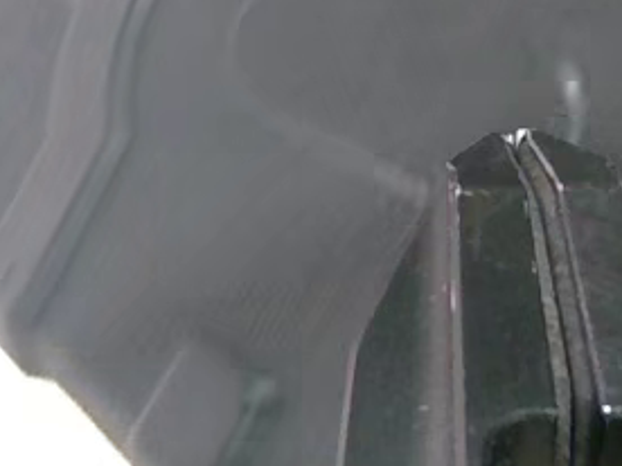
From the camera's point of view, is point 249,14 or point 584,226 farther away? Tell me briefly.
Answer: In this photo, of point 584,226 and point 249,14, the more distant one is point 249,14.
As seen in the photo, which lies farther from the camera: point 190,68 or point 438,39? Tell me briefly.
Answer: Looking at point 190,68 and point 438,39, the one further back is point 190,68.
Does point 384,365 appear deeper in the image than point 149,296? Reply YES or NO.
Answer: NO.
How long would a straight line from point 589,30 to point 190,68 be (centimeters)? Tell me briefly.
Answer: In the real scene, point 589,30 and point 190,68 are separated by 7.1 centimeters, point to point.
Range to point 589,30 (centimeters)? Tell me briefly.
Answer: The distance between the lens and point 589,30 is 10.7 centimeters.
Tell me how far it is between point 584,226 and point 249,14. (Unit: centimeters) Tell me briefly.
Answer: Measured point to point, point 584,226 and point 249,14 are 8.7 centimeters apart.
